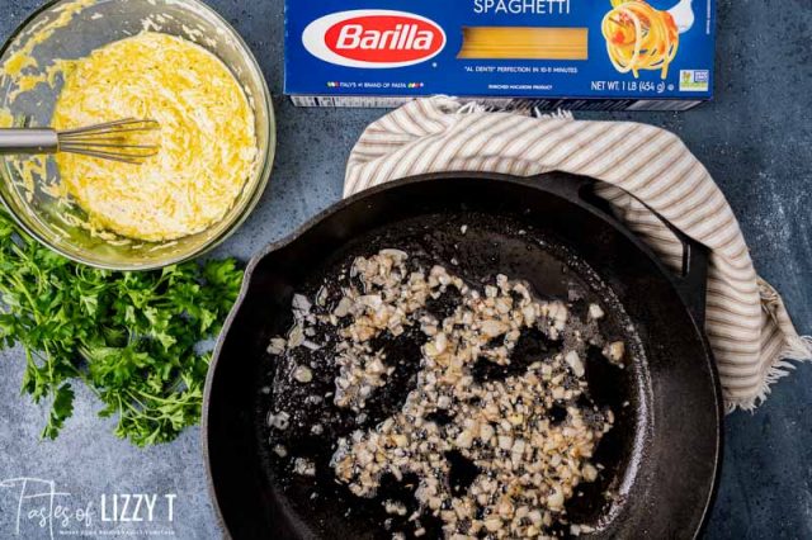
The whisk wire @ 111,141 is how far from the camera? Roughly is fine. Approximately 78 cm.
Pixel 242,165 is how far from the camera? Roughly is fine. Approximately 78 cm.
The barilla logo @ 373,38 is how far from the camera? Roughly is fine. Approximately 76 cm.
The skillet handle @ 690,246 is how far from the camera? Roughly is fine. Approximately 75 cm.
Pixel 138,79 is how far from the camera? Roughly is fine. Approximately 79 cm.
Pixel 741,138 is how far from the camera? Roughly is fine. Approximately 81 cm.
